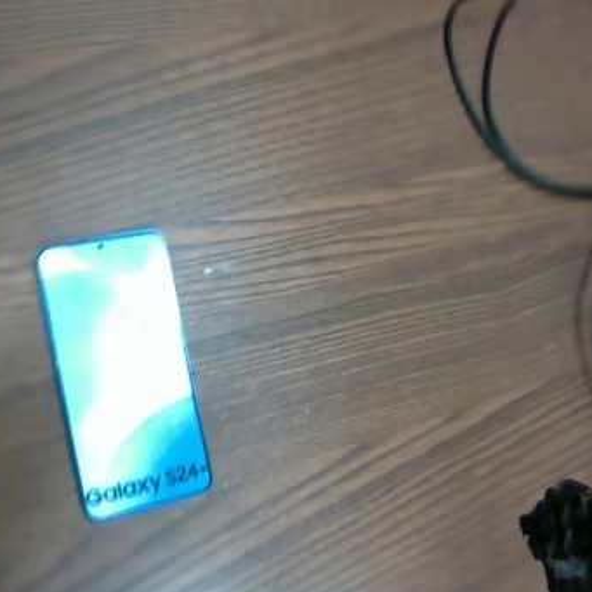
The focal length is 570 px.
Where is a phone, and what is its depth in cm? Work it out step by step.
Location: (105, 276)
Endpoints: (97, 239), (150, 508)
Apparent size = sqrt((150 - 97)^2 + (508 - 239)^2) = 274 px
Physical size: about 15.9 cm
Depth = focal length * physical size / apparent size = 570 * 15.9 / 274 = 33.1 cm
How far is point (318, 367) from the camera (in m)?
0.367
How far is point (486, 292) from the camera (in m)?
0.406
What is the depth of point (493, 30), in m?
0.432
